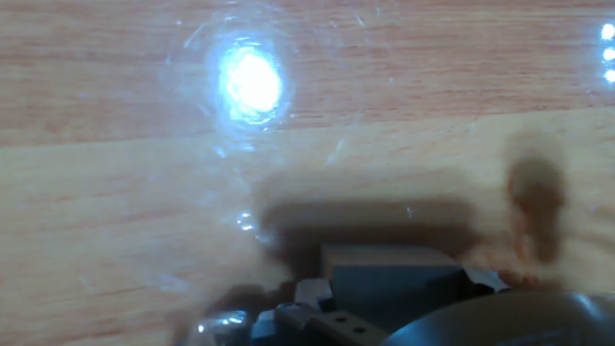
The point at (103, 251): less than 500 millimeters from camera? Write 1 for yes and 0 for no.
1
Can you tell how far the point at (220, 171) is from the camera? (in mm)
240
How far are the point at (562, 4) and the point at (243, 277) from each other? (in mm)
189
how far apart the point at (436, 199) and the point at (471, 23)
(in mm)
81
